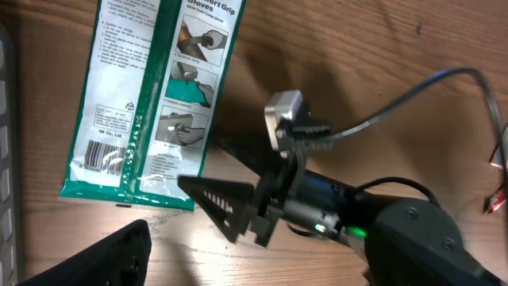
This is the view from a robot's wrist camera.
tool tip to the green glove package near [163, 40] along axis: 21 centimetres.
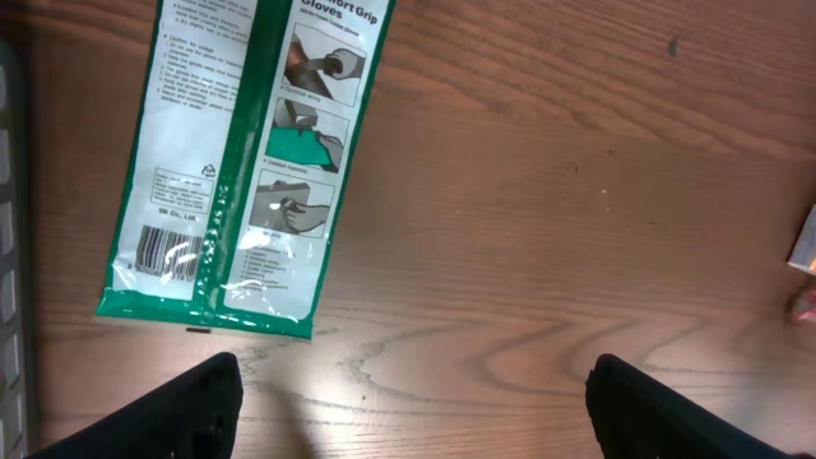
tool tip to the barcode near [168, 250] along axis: 16 centimetres.
